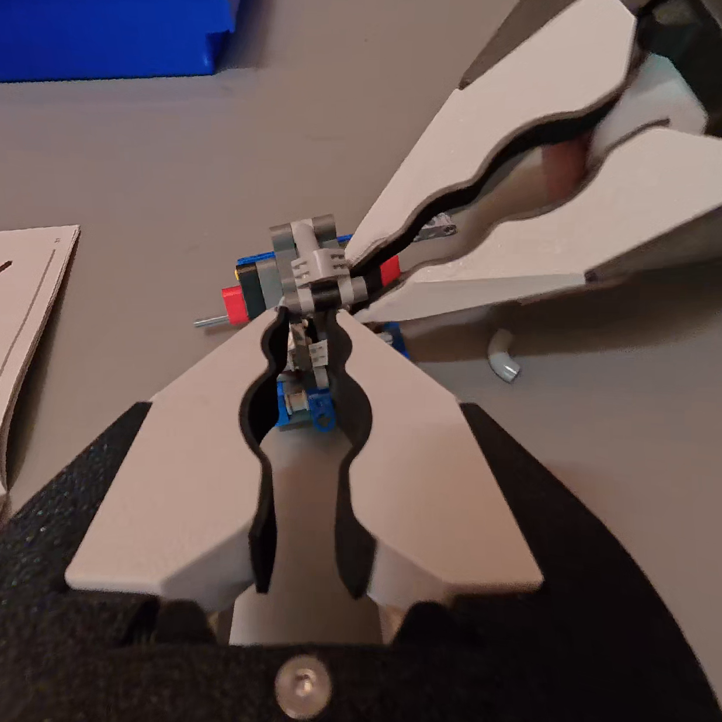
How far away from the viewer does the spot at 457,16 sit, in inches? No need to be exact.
It's roughly 12 in from the lens.
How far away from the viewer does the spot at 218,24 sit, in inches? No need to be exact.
It's roughly 10 in from the lens.
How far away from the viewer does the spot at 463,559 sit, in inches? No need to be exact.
It's roughly 3 in from the lens.
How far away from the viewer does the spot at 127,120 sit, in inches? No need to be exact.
It's roughly 10 in from the lens.
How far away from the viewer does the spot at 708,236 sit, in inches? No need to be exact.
It's roughly 5 in from the lens.
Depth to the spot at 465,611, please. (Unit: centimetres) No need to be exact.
Around 6 cm.
